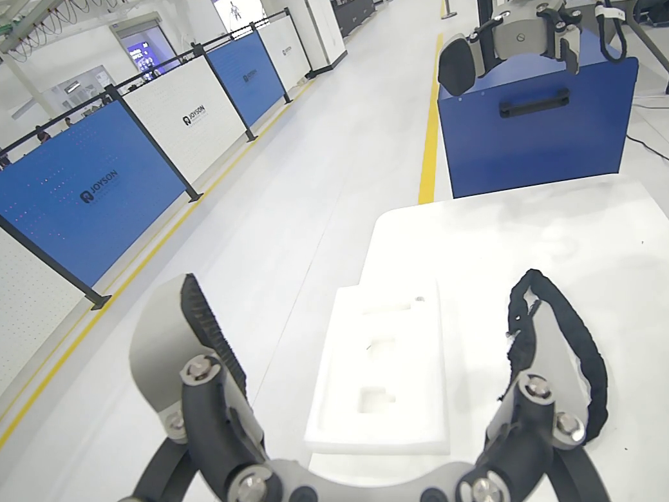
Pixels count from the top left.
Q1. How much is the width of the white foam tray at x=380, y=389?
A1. approximately 19.5 cm

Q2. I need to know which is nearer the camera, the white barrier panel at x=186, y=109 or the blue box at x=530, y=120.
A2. the blue box

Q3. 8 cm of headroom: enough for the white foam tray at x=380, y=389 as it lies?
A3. yes

